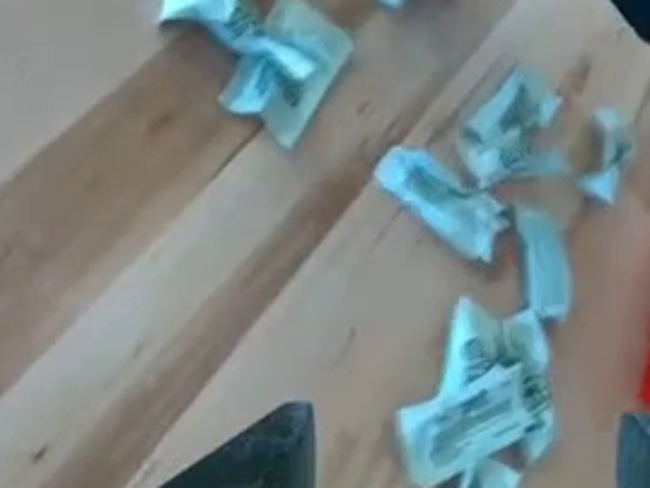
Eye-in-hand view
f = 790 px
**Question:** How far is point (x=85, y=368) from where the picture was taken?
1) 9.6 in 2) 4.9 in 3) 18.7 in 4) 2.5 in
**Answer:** 1

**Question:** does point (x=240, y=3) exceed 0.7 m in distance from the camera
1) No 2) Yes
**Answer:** 1

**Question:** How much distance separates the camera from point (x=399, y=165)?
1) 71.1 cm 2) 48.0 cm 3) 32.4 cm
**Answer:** 3

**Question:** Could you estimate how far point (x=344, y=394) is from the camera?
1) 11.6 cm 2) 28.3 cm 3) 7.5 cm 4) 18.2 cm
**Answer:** 2

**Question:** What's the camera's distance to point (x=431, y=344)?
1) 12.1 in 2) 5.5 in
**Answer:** 1

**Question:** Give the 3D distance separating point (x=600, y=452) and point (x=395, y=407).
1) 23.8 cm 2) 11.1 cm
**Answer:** 2

